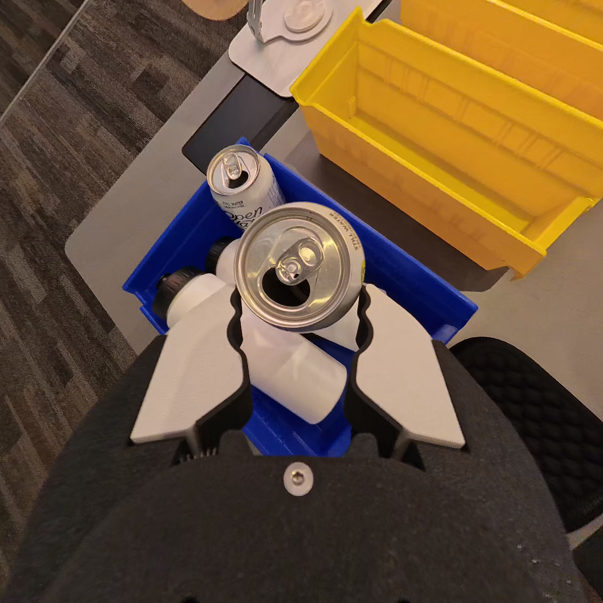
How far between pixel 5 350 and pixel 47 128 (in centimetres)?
140.7

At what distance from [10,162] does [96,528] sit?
8.837 ft

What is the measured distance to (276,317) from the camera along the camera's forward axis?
12.0 centimetres

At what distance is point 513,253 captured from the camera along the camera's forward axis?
22.1 centimetres

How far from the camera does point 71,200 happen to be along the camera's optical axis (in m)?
1.499

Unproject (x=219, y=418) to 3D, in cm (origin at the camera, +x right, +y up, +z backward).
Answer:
(-2.1, -3.0, -6.6)

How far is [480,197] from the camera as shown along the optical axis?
0.987 ft

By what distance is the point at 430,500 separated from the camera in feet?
0.153

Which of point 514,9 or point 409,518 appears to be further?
point 514,9

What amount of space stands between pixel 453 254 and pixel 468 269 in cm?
2.5

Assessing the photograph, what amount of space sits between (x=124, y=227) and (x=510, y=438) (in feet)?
1.731

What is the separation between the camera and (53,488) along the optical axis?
0.165ft

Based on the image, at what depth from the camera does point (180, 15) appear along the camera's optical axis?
1.448m

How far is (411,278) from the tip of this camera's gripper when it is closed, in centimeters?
14.0

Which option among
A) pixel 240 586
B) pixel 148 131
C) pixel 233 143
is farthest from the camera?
pixel 148 131

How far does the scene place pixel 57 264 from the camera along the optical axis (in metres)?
1.473

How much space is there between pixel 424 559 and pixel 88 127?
2264mm

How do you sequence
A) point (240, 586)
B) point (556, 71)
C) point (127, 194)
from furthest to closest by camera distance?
point (127, 194)
point (556, 71)
point (240, 586)

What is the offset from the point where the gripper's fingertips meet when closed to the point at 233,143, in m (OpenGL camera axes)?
(-0.105, 0.238, -0.249)

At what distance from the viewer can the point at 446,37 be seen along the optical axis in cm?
27.6

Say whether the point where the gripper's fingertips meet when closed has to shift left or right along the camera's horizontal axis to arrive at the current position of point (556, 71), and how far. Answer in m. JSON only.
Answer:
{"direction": "right", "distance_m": 0.233}

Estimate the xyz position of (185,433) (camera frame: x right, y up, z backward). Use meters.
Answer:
(-0.028, -0.031, -0.060)

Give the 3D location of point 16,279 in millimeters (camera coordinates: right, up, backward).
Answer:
(-1736, 131, -1541)

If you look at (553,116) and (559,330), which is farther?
(559,330)

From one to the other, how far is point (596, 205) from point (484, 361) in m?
0.210

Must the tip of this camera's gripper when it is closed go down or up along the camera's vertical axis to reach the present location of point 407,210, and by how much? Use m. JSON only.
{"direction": "up", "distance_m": 0.103}

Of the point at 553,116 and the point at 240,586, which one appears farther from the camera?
the point at 553,116
